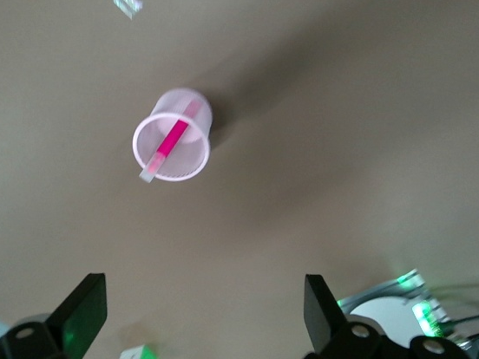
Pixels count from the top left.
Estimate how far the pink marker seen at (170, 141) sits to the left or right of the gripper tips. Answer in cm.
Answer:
left: 5.9 centimeters
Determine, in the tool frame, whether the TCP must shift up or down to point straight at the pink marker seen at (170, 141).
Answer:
up
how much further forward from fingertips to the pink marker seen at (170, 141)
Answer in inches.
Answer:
approx. 9.5 inches
